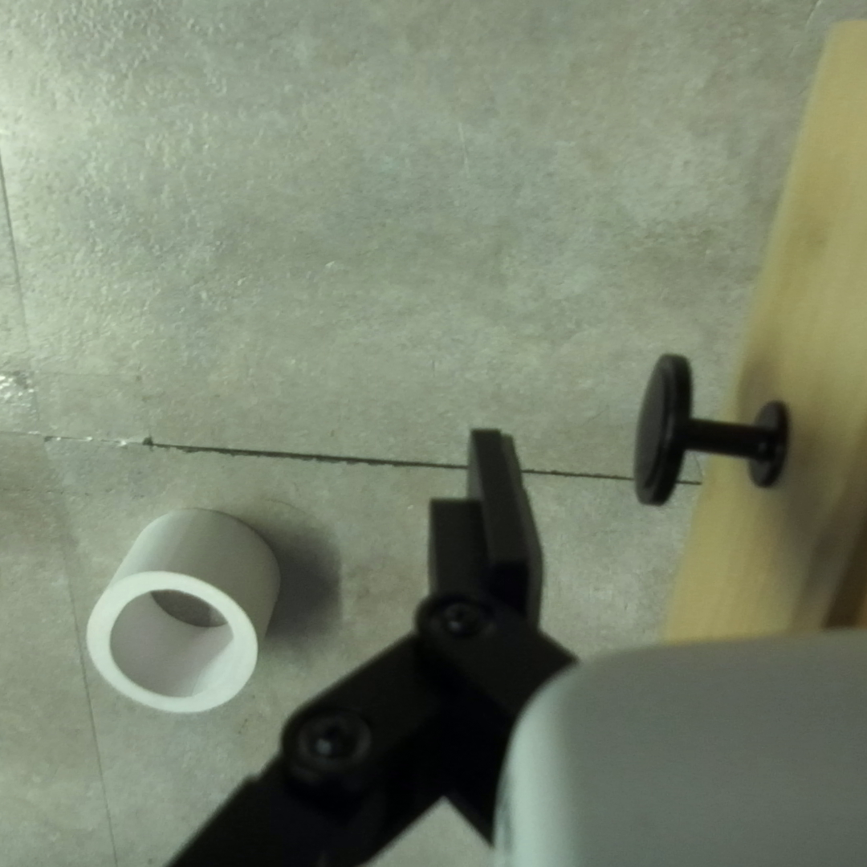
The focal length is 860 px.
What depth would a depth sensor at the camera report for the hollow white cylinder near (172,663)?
33.5 cm

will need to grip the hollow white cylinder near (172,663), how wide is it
5.7 cm

